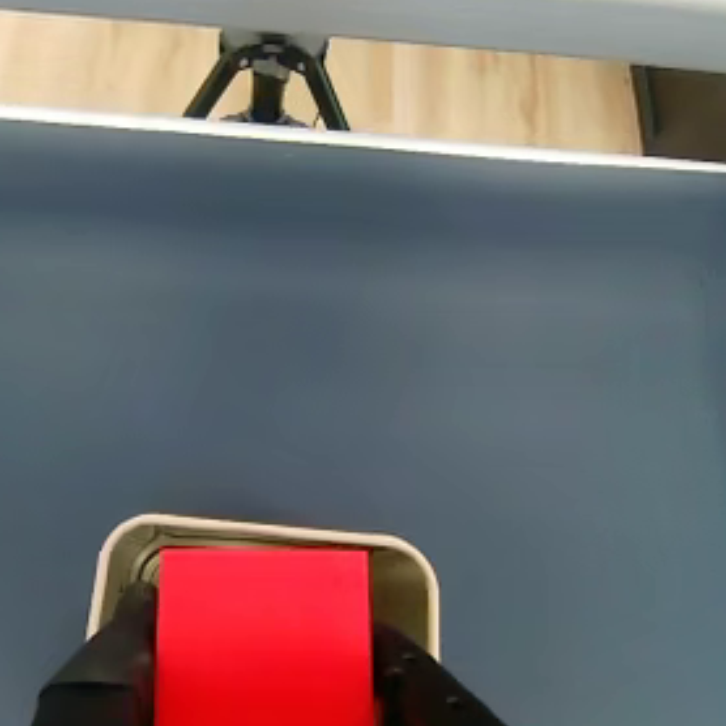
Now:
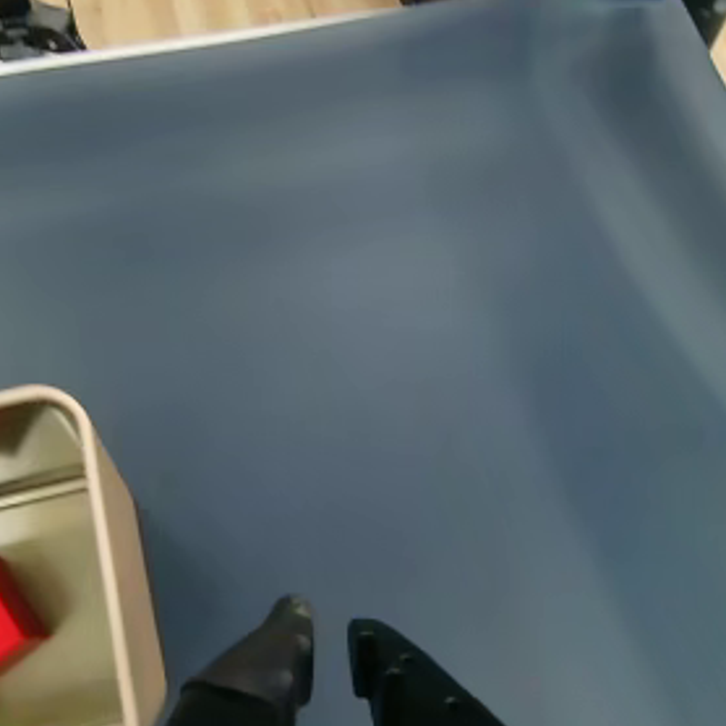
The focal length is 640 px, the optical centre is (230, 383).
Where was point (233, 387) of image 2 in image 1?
[481, 508]
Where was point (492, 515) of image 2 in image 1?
[701, 711]
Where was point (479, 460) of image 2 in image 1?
[702, 654]
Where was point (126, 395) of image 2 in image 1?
[380, 485]
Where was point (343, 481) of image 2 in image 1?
[565, 633]
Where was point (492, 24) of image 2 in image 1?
out of view
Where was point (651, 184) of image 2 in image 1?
out of view
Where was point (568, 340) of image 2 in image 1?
out of view
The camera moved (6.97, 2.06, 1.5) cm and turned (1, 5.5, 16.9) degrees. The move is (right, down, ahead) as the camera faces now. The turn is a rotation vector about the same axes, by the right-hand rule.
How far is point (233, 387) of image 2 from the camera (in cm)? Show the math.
Same point in image 1: (481, 508)
Lens distortion: small
With the camera's turn undone = (481, 508) rotated by (-1, -5.5, -16.9) degrees = (440, 448)
Parallax in x = 440 - 233 = 207 px
Pixels from centre = 440 - 230 = 210 px
Depth = (focal length * move right - pixels from centre * move ahead) / parallax = (640 * 6.97 - 210 * 1.5) / 207 = (4460.8 - 315) / 207 = 4145.8 / 207 = 20.0 cm
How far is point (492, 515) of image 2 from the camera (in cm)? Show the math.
Same point in image 1: (701, 711)
Lens distortion: small
With the camera's turn undone = (701, 711) rotated by (-1, -5.5, -16.9) degrees = (686, 568)
Parallax in x = 686 - 492 = 194 px
Pixels from centre = 686 - 230 = 456 px
Depth = (focal length * move right - pixels from centre * move ahead) / parallax = (640 * 6.97 - 456 * 1.5) / 194 = (4460.8 - 684) / 194 = 3776.8 / 194 = 19.5 cm
